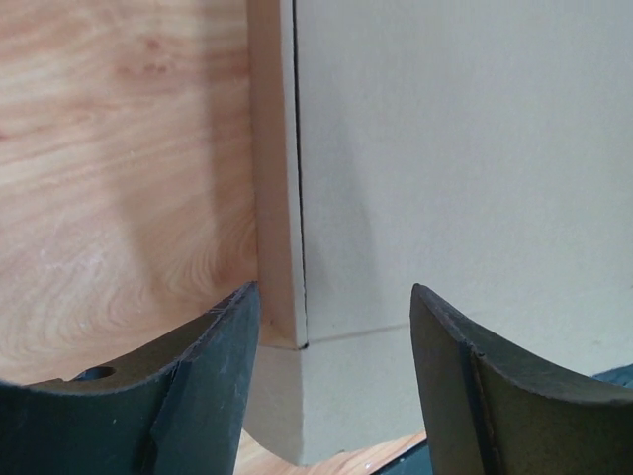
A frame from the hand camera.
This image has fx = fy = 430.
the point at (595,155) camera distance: 24 cm
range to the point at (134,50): 20 cm
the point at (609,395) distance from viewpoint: 6 cm
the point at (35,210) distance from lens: 20 cm
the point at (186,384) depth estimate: 8 cm
